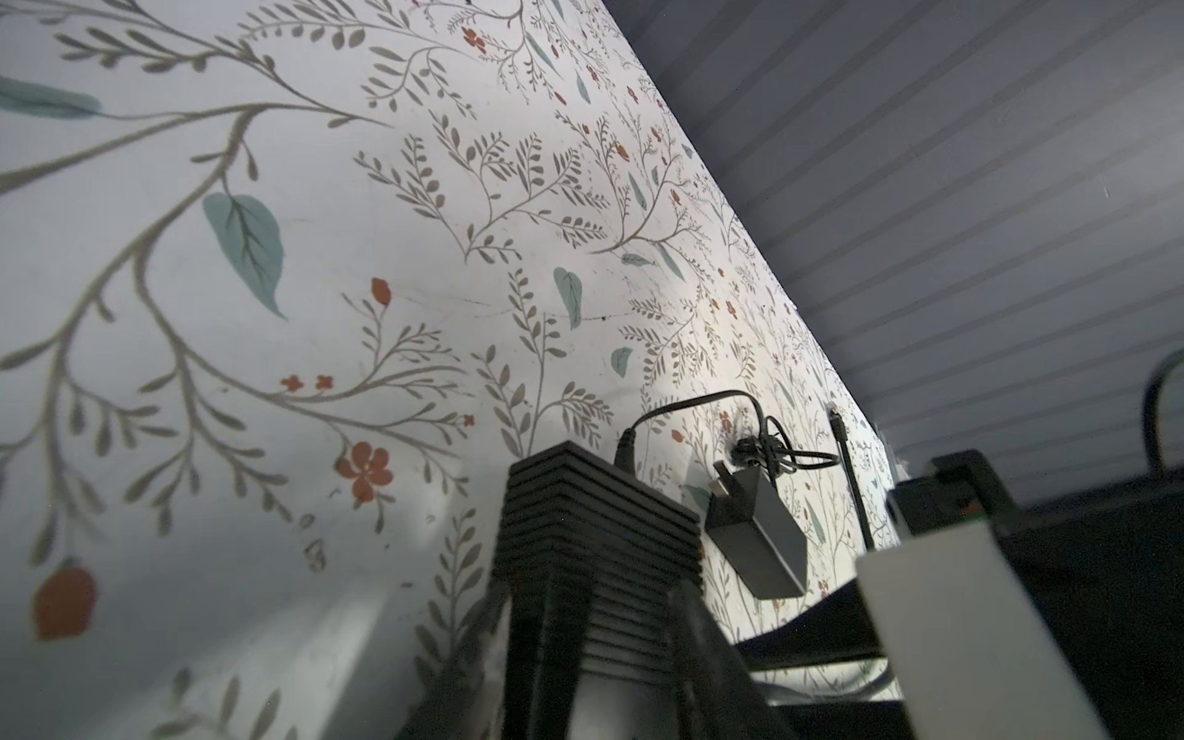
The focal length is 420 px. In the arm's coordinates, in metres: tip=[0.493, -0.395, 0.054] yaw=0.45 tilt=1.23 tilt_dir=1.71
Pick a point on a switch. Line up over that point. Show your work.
Switch: at (596, 512)
Spot straight below the gripper: (576, 613)
Error right in the image: about 0.006 m
Error up in the image: about 0.023 m
Image right, in the arm's axes = (cos(yaw), sin(yaw)) = (cos(0.45), sin(0.45)) = (0.900, 0.435)
Image up, in the arm's axes = (-sin(yaw), cos(yaw)) = (-0.435, 0.900)
Move = error right * image right + error up * image up = 0.006 * (0.900, 0.435) + 0.023 * (-0.435, 0.900) = (-0.005, 0.023) m
New position = tip + move = (0.493, -0.395) + (-0.005, 0.023) = (0.488, -0.372) m
Length of the move = sqrt((-0.005)^2 + 0.023^2) = 0.024 m
Lined up already (within 0.02 m)? 0.024 >= 0.02, so no
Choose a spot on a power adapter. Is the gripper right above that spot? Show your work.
Power adapter: at (759, 550)
Spot straight below the gripper: (576, 613)
Error right in the image: about 0.121 m
Error up in the image: about 0.037 m
Image right, in the arm's axes = (cos(yaw), sin(yaw)) = (cos(0.45), sin(0.45)) = (0.900, 0.435)
Image up, in the arm's axes = (-sin(yaw), cos(yaw)) = (-0.435, 0.900)
Move = error right * image right + error up * image up = 0.121 * (0.900, 0.435) + 0.037 * (-0.435, 0.900) = (0.093, 0.086) m
New position = tip + move = (0.493, -0.395) + (0.093, 0.086) = (0.586, -0.309) m
Length of the move = sqrt(0.093^2 + 0.086^2) = 0.127 m
Lined up (within 0.02 m)? 0.127 >= 0.02, so no
